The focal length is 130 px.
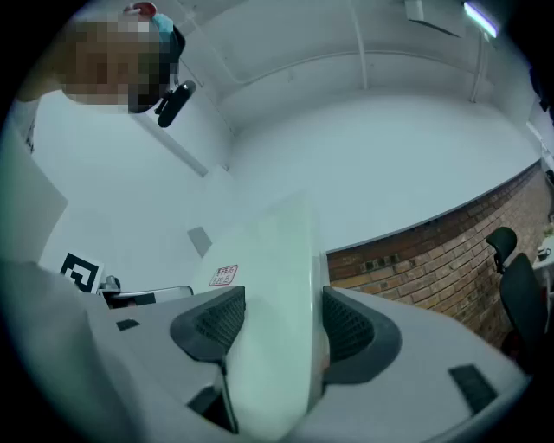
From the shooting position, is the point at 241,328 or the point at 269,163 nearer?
the point at 241,328

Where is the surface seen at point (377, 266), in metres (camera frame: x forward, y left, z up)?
(0.600, -0.541, -0.244)

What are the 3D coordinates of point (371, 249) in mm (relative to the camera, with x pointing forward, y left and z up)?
(648, -527, -159)

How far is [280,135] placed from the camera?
122.1 cm

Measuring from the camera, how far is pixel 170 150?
0.746m

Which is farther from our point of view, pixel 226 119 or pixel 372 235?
pixel 226 119

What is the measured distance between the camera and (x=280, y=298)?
0.097 metres

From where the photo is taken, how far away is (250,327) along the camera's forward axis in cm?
9.2

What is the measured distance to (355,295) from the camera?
7.9 cm

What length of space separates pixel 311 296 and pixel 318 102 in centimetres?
205.4

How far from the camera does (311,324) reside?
73 mm

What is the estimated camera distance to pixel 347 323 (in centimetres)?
6.4

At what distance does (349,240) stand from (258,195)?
675 mm

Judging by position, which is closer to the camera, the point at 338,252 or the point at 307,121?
the point at 338,252

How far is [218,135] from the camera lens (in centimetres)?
126.0

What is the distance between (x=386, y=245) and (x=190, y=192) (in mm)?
1347

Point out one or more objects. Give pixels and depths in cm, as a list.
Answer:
- board (277, 286): 10.3 cm

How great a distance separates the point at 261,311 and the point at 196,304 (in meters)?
0.054
